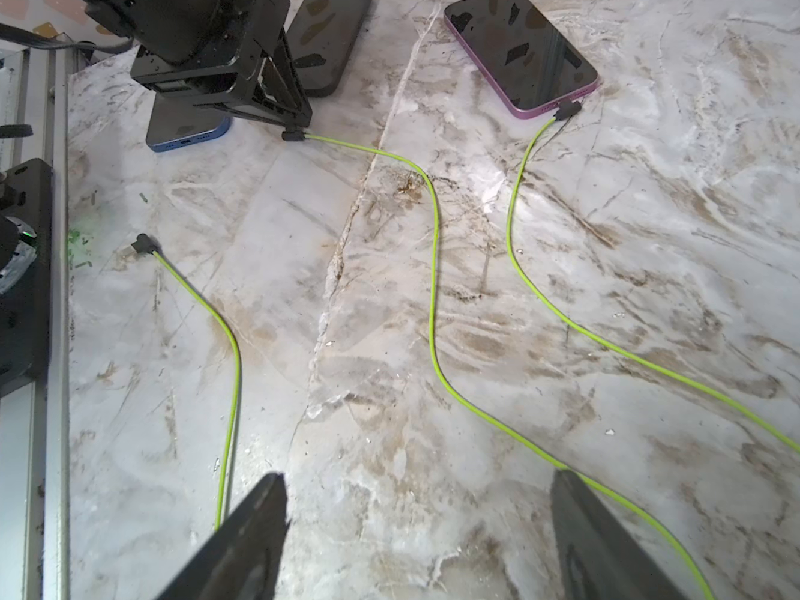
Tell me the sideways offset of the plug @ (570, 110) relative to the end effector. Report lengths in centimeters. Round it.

Right: 11 cm

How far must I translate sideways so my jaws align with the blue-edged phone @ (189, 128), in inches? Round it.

Left: 8 in

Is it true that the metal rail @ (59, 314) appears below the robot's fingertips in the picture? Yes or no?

No

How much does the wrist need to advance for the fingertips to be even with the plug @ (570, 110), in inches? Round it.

10 in

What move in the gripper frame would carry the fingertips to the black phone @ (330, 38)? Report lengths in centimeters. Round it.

Left: 9 cm, then up: 9 cm, then forward: 35 cm

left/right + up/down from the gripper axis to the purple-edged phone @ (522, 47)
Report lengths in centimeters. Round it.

Right: 8 cm, then up: 9 cm

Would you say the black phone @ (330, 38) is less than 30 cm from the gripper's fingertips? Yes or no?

No

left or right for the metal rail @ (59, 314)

Left

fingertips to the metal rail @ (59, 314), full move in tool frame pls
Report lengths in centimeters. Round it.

Left: 25 cm, then down: 6 cm, then forward: 17 cm

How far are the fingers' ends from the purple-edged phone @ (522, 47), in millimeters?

325 mm

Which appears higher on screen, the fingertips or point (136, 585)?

The fingertips

